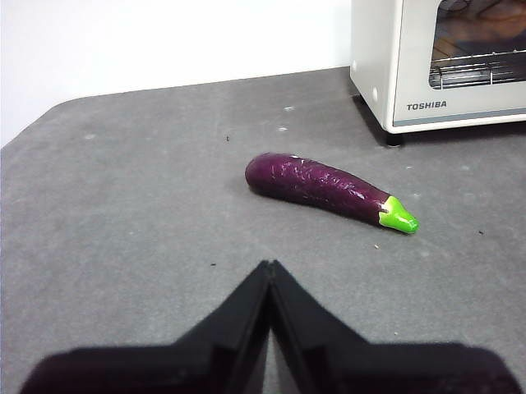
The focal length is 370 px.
Check the distance from my fingertips to the eggplant at [328, 190]. I need it in centimeters.
Roughly 21.7 centimetres
